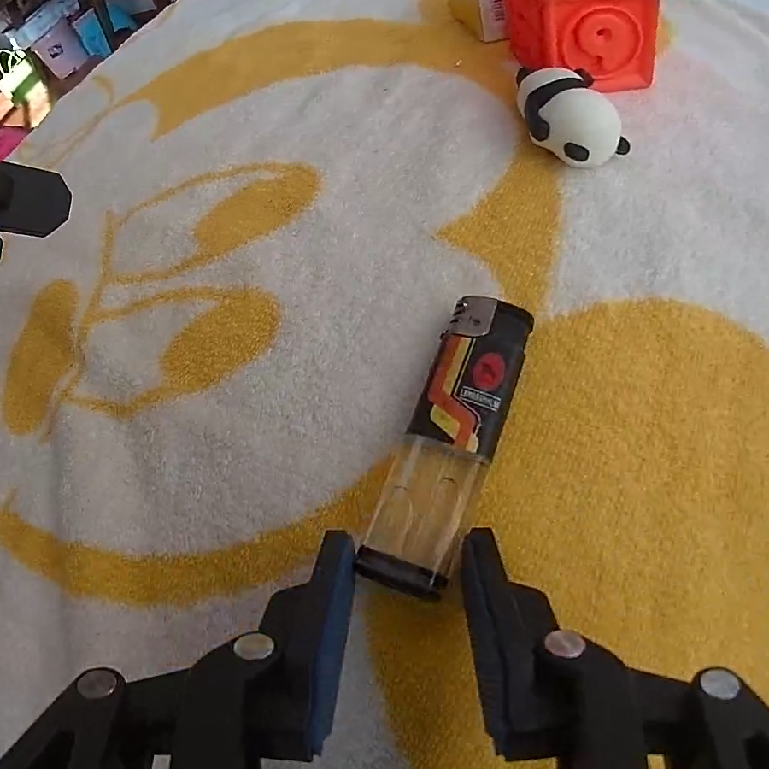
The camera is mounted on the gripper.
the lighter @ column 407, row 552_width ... 0.9 in
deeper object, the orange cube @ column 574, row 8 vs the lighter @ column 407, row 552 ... The orange cube
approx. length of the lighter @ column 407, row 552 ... 3.1 in
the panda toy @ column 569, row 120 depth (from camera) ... 6.0 in
